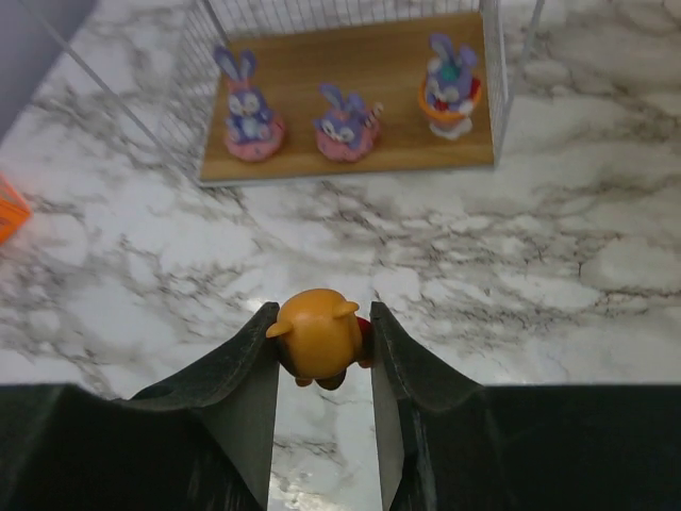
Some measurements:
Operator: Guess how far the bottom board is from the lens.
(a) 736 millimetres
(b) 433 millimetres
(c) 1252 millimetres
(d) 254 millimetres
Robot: b
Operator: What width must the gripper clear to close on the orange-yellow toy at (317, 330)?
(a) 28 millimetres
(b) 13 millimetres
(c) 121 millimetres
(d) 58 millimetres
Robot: a
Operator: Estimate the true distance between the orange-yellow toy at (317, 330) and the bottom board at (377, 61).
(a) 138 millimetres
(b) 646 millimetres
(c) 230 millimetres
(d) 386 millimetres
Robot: d
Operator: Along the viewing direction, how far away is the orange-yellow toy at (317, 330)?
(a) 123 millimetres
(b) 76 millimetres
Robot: a
